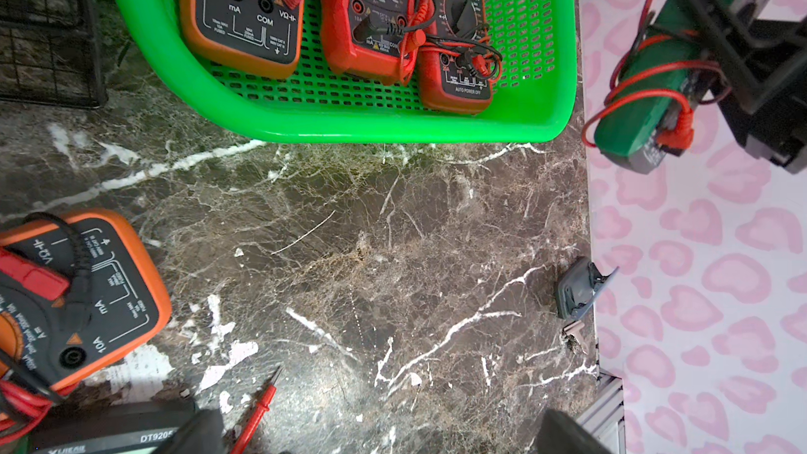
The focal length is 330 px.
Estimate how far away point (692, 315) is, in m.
0.55
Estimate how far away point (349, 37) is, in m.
0.24
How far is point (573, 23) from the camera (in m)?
0.33
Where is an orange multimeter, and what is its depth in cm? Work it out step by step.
Position in the image: (241, 25)
Edge pixels: (180, 12), (303, 12)
Apparent size = 303 − 180 = 123 px
Real size ≈ 7.9 cm
Distance = focal length × real size / apparent size = 330 × 7.9 / 123 = 21.2 cm
